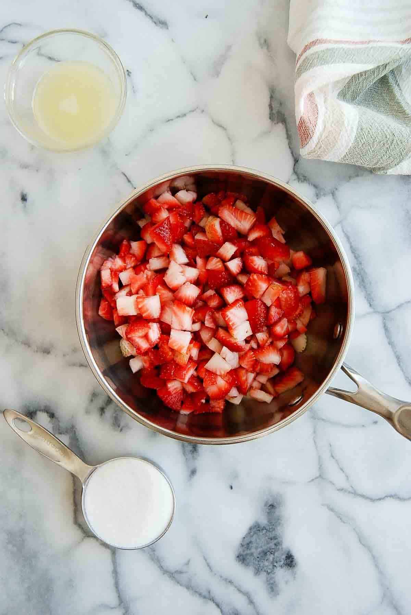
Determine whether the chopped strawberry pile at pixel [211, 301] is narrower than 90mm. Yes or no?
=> no
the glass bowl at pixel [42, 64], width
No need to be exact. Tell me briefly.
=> In reality, the glass bowl at pixel [42, 64] is 81mm wide.
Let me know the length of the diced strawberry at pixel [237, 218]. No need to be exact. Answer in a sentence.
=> The estimated length of the diced strawberry at pixel [237, 218] is 24mm.
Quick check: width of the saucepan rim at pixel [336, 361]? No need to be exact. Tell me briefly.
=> Width-wise, the saucepan rim at pixel [336, 361] comes in at 169mm.
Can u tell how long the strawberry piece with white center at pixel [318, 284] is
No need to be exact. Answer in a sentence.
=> Based on the photo, the length of the strawberry piece with white center at pixel [318, 284] is estimated at 24mm.
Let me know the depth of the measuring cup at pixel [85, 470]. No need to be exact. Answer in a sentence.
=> The measuring cup at pixel [85, 470] is at a depth of 477mm.
